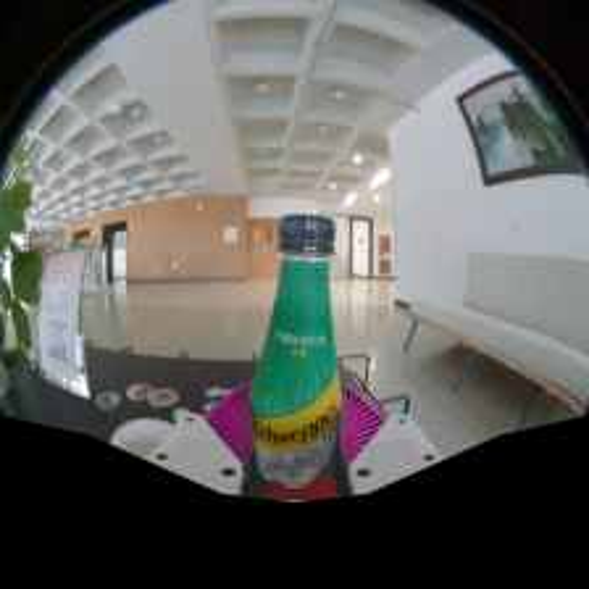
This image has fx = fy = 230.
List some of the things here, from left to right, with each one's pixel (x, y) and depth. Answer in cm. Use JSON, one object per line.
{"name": "white bowl", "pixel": [138, 437], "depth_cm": 16.6}
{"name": "round colorful sticker", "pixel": [138, 393], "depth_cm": 34.9}
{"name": "round colorful sticker", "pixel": [161, 398], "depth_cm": 35.4}
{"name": "white sign board", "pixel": [230, 232], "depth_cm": 700.1}
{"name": "wooden door", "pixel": [264, 259], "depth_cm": 726.8}

